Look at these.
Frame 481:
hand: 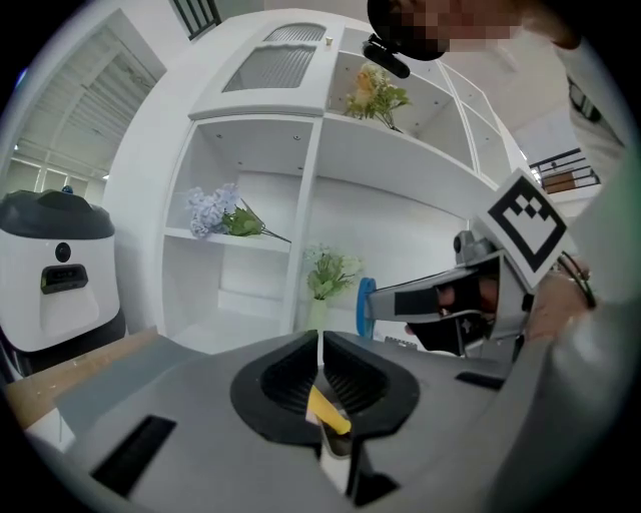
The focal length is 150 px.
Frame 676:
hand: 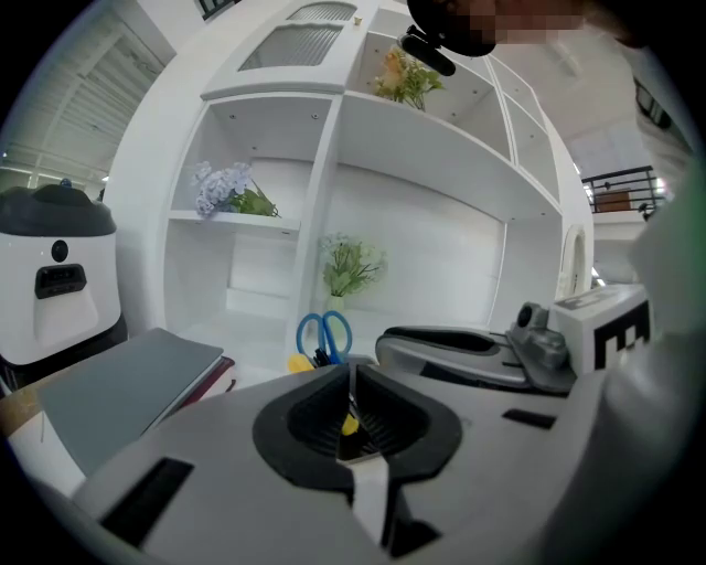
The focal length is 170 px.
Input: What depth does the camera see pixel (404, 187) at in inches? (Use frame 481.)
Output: ~17.0 in.
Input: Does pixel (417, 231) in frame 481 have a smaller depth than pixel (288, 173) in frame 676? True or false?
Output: False.
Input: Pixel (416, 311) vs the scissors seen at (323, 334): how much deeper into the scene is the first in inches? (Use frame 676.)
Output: ~13.2 in.
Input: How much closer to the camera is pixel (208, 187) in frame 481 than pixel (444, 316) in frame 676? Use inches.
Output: 9.1 in.
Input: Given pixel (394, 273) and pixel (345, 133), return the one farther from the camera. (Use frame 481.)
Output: Pixel (394, 273).
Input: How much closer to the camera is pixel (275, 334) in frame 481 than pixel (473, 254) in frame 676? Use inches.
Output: 6.2 in.
